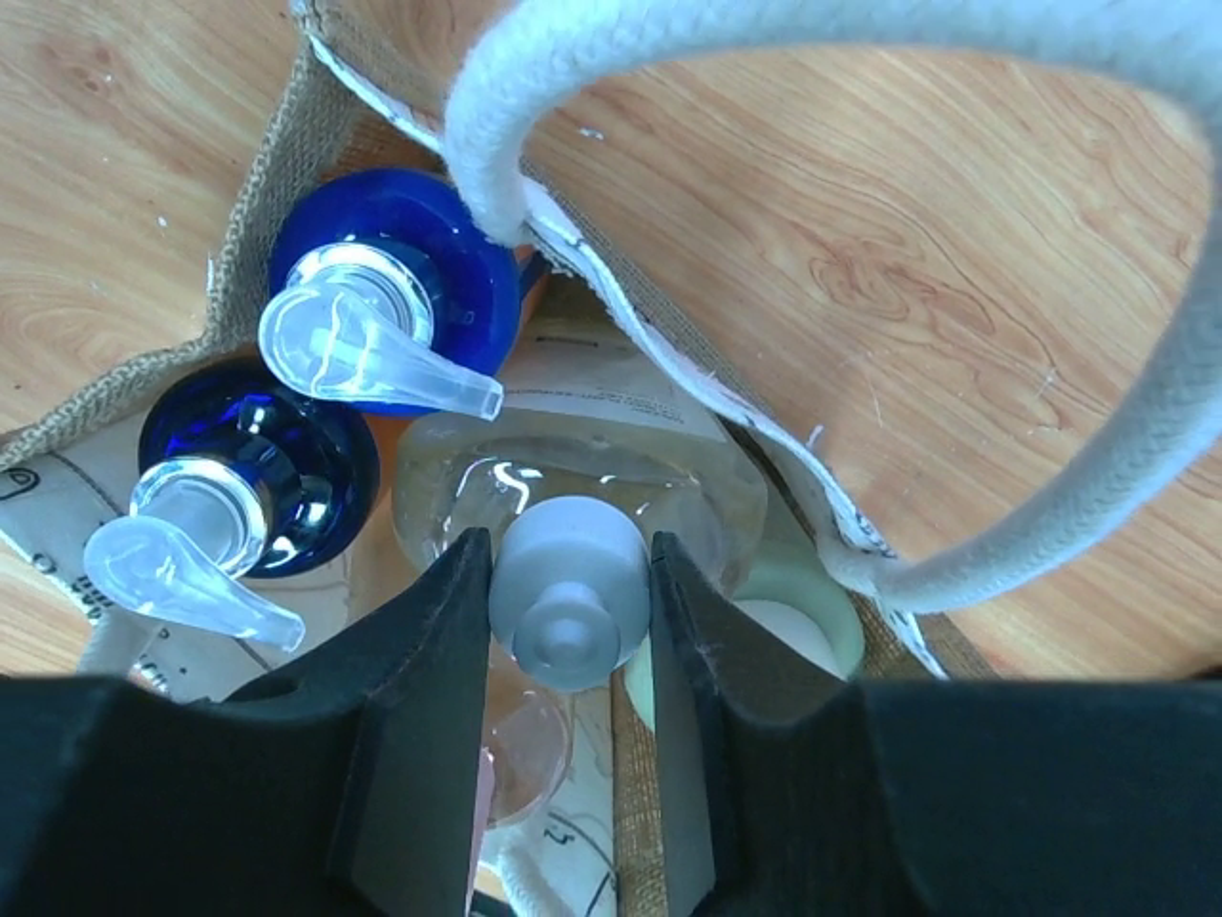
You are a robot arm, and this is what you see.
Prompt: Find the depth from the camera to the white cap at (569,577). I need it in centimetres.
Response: 13.0 centimetres.

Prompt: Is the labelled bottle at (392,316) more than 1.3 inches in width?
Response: Yes.

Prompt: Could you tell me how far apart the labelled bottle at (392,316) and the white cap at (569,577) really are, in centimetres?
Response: 5.6 centimetres.

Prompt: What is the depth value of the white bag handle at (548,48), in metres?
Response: 0.070 metres.

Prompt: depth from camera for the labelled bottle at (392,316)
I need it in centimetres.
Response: 13.2 centimetres.

